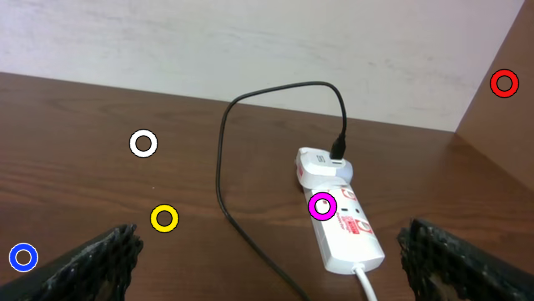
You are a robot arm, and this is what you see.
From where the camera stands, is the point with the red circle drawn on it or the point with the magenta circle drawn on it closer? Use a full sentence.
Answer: Between the point with the red circle drawn on it and the point with the magenta circle drawn on it, the one closer to the camera is the point with the magenta circle drawn on it.
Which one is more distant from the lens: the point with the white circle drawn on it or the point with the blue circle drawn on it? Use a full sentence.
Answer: Of the point with the white circle drawn on it and the point with the blue circle drawn on it, the one with the larger depth is the point with the white circle drawn on it.
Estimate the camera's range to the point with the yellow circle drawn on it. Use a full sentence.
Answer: From where the picture was taken, the point with the yellow circle drawn on it is about 0.303 m away.
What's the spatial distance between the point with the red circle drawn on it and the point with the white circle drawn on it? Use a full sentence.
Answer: The direct distance between the point with the red circle drawn on it and the point with the white circle drawn on it works out to 0.715 m.
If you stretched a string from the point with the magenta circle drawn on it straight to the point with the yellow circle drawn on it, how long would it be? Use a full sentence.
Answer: The point with the yellow circle drawn on it lies at a distance from the point with the magenta circle drawn on it of about 0.181 m.
